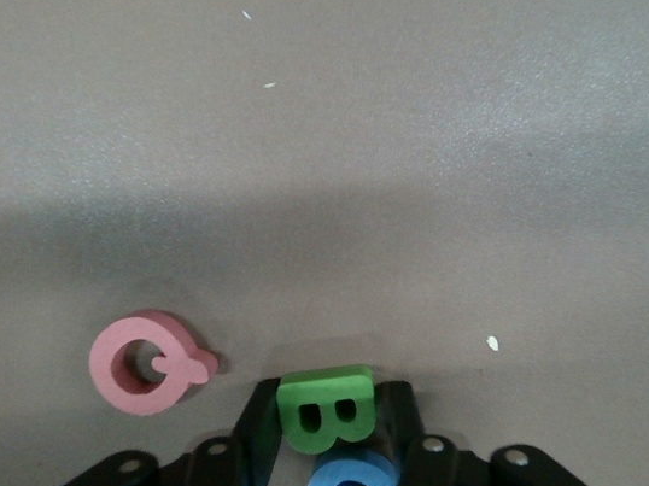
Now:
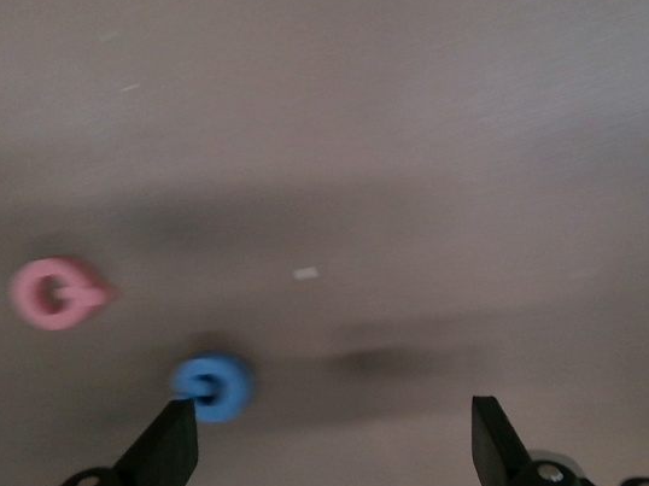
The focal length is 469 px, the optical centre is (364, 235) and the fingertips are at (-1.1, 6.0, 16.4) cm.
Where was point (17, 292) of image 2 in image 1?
[98, 363]
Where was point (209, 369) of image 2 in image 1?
[348, 475]
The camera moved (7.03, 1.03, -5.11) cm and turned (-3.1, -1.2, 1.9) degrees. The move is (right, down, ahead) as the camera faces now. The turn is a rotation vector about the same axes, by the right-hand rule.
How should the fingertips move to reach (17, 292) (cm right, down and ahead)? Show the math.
In image 1: (98, 363)
Lens distortion: small
Without the rotation = (98, 363) rotated by (3.1, 1.2, -1.9) degrees = (118, 343)
Disparity in x = 118 - 17 = 101 px
Pixels from centre = 118 - 364 = -246 px
Depth = (focal length * move right - pixels from centre * move ahead) / disparity = (469 * 7.03 - (-246) * (-5.11)) / 101 = (3297.07 - 1257.06) / 101 = 2040.01 / 101 = 20.2 cm
Right of the camera ≈ -15.2 cm
Down from the camera ≈ 2.5 cm
From the fingertips = (right, down, depth) - fingertips = (-15.2, 2.5, 20.2) - (-1.1, 6.0, 16.4) = (-14.1, -3.5, 3.8) cm
If I closed now, would that point be between the fingertips? no
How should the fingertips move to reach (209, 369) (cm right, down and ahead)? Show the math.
In image 1: (348, 475)
Lens distortion: small
Without the rotation = (348, 475) rotated by (3.1, 1.2, -1.9) degrees = (365, 444)
Disparity in x = 365 - 209 = 156 px
Pixels from centre = 365 - 364 = 1 px
Depth = (focal length * move right - pixels from centre * move ahead) / disparity = (469 * 7.03 - 1 * (-5.11)) / 156 = (3297.07 - (-5.11)) / 156 = 3302.18 / 156 = 21.2 cm
Right of the camera = (x - centre x) * depth / focal length = (209 - 364) * 21.2 / 469 = -7.0 cm
Down from the camera = (y - centre y) * depth / focal length = (369 - 235) * 21.2 / 469 = 6.1 cm
From the fingertips = (right, down, depth) - fingertips = (-7.0, 6.1, 21.2) - (-1.1, 6.0, 16.4) = (-5.9, 0.1, 4.8) cm
If I closed now, would that point be between the fingertips? no
